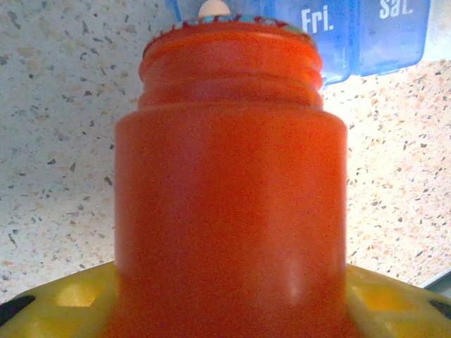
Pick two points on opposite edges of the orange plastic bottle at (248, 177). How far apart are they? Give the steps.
Actual size ≈ 5.1 cm
Endpoints: (115, 177), (344, 177)
Size in the image = 344 - 115 = 229 px
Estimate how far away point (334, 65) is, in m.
0.09
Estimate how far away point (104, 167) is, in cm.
11.2
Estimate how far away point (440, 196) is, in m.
0.16
